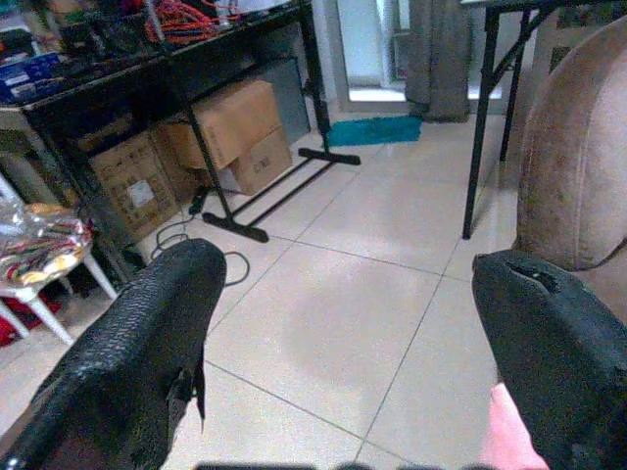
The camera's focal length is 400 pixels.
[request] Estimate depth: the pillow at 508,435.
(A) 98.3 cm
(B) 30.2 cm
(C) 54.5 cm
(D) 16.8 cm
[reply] (C)
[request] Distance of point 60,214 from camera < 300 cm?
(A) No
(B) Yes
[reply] (B)
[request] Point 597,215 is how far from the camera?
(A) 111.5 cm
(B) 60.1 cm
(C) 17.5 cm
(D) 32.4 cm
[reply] (B)
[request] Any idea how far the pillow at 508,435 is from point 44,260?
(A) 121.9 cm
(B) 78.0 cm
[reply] (A)
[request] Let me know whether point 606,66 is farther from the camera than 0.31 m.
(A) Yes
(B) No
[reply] (A)
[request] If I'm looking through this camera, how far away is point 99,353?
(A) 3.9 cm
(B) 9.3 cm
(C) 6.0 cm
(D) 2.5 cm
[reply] (C)
